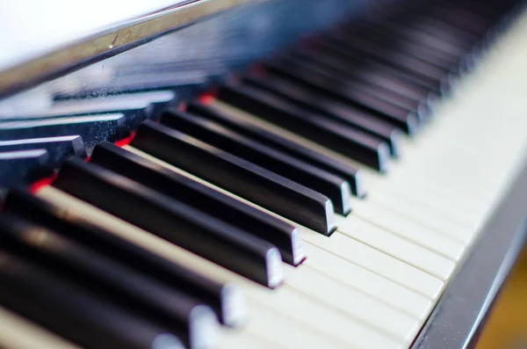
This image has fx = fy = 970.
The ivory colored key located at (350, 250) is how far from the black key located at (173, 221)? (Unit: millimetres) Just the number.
72
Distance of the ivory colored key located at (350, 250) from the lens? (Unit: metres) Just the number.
0.365
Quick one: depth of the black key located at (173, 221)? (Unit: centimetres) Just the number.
33.5
